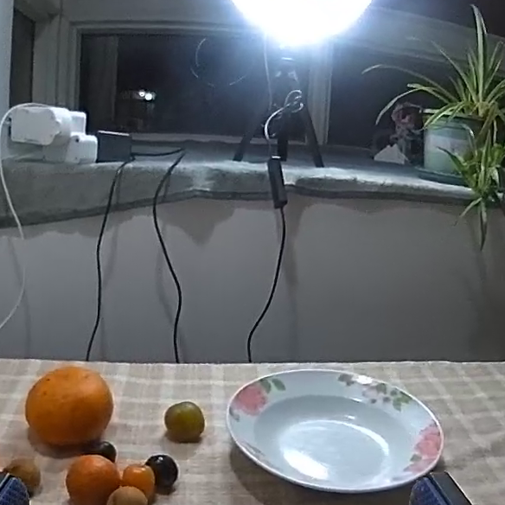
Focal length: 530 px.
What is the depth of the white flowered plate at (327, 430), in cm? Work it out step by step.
True size ≈ 17.5 cm
Edge pixels: (229, 407), (441, 454)
Size in pixels = sqrt((441 - 229)^2 + (454 - 407)^2) = 217 px
Distance = focal length * true size / size in pixels = 530 * 17.5 / 217 = 42.7 cm
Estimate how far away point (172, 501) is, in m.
0.367
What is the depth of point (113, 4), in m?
1.192
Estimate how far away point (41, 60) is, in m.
1.196
